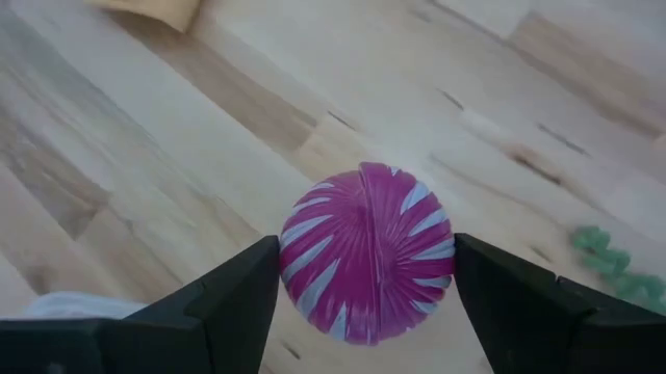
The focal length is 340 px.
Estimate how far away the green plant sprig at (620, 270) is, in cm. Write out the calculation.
Physical size: about 1.6 cm
Edge pixels: (608, 286), (631, 259)
Size in pixels = sqrt((631 - 608)^2 + (286 - 259)^2) = 35 px
Depth = focal length * physical size / size in pixels = 340 * 1.6 / 35 = 15.5 cm
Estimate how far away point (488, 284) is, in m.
0.08
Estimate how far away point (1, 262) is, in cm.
23.3
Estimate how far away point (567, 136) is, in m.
0.18
